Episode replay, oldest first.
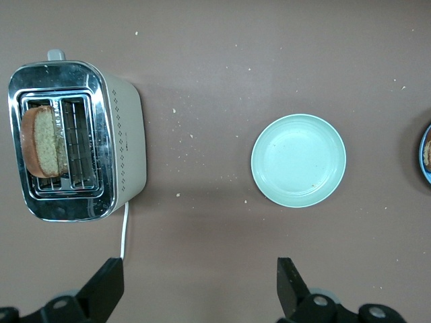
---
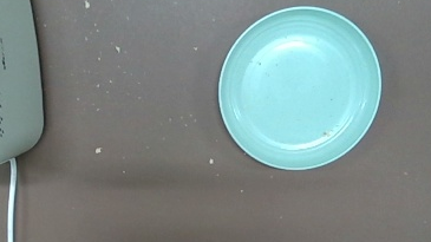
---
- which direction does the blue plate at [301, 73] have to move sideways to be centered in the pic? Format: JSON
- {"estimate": "left"}
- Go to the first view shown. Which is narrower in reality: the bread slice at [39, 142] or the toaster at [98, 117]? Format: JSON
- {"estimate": "bread slice"}
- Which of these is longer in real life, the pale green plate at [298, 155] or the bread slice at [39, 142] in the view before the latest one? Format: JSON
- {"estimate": "pale green plate"}
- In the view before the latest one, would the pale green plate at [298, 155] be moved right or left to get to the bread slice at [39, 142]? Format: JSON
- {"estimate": "left"}
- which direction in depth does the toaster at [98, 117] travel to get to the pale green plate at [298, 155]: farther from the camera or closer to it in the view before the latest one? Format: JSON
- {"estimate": "farther"}
